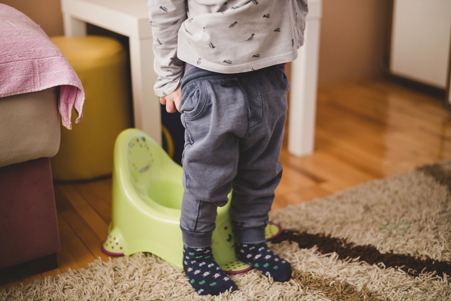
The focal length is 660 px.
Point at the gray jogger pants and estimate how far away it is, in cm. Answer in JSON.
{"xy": [231, 149], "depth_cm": 122.7}
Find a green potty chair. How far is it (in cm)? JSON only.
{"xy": [158, 207], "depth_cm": 140.0}
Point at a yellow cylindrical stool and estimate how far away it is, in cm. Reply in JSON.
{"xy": [96, 107], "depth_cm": 169.1}
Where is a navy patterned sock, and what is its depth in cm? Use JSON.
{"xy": [205, 272], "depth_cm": 130.3}
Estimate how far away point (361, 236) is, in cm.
146.8
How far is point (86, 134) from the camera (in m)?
1.695
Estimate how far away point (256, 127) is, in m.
1.216
